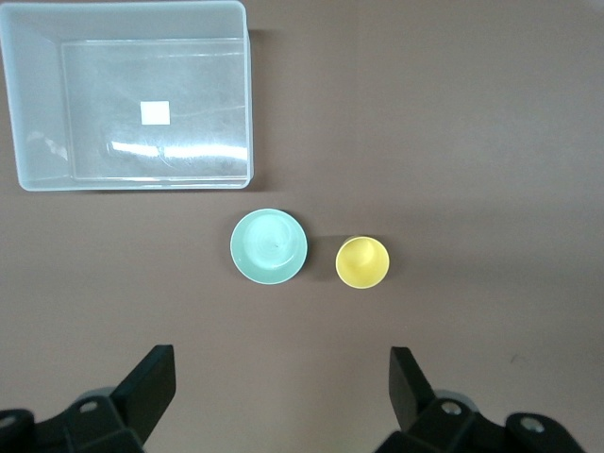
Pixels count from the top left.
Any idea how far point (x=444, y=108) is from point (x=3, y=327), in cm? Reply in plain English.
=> Measured point to point, point (x=444, y=108) and point (x=3, y=327) are 83.4cm apart.
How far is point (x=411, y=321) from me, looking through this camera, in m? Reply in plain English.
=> Along the camera's viewing axis, point (x=411, y=321) is 0.631m out.
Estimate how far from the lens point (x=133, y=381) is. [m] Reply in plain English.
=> From the viewpoint of this photo, point (x=133, y=381) is 0.119m away.
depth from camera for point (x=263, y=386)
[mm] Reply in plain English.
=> Point (x=263, y=386) is at a depth of 649mm.
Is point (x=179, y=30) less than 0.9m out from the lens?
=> yes
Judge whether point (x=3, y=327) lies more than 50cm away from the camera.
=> yes
